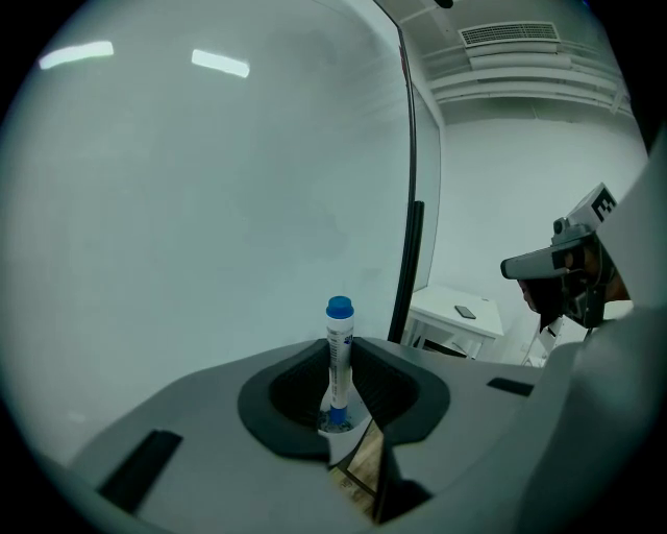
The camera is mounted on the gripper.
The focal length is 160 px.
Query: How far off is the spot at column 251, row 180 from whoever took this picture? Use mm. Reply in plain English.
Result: Roughly 79 mm from the viewpoint.
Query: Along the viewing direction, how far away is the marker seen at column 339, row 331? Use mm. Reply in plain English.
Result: It's roughly 94 mm from the lens.
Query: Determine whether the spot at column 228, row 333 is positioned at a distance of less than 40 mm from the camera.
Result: No.
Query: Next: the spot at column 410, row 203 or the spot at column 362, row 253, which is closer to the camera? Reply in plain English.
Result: Going with the spot at column 362, row 253.
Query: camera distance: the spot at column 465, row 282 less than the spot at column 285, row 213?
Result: No.
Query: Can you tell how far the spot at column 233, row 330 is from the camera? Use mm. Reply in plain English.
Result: I'd say 86 mm.
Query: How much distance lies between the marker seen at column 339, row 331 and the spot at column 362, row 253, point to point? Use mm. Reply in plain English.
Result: About 90 mm apart.
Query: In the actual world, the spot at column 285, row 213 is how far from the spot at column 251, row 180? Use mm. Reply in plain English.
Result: Approximately 29 mm.
